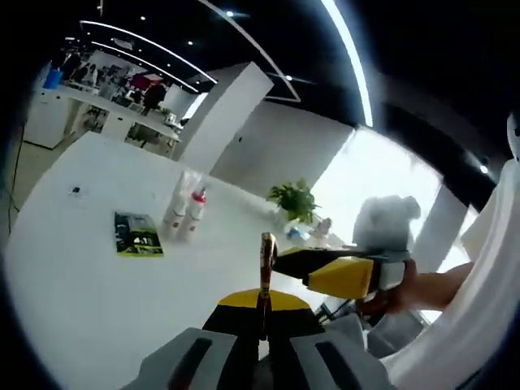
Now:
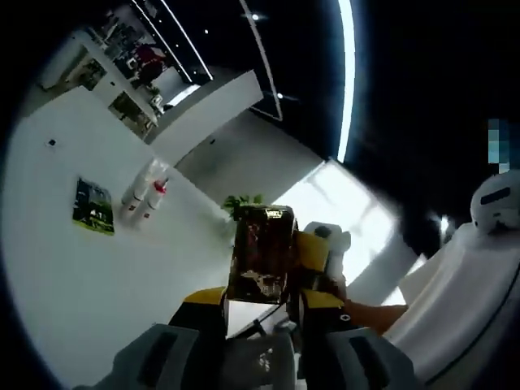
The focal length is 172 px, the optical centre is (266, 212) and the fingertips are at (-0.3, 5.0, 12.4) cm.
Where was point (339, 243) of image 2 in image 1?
[403, 212]
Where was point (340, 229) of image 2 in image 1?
[399, 198]
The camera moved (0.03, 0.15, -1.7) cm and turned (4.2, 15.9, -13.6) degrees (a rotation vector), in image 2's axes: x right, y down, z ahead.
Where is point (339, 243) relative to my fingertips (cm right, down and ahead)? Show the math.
In image 1: (403, 212)
Lens distortion: too large to triangulate
Depth by eye ≈ 23.3 cm
Right of the camera ≈ 10.7 cm
Down from the camera ≈ 4.5 cm
From the fingertips = (right, down, depth) − fingertips = (10.7, 4.5, 23.3) − (-0.3, 5.0, 12.4) = (11.0, -0.5, 10.9) cm
Is that point where the fingertips would close? no
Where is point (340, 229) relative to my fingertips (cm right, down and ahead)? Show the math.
In image 1: (399, 198)
Lens distortion: too large to triangulate
Depth by eye ≈ 24.3 cm
Right of the camera ≈ 11.2 cm
Down from the camera ≈ 2.6 cm
From the fingertips = (right, down, depth) − fingertips = (11.2, 2.6, 24.3) − (-0.3, 5.0, 12.4) = (11.5, -2.4, 11.9) cm
Is that point where the fingertips would close? no
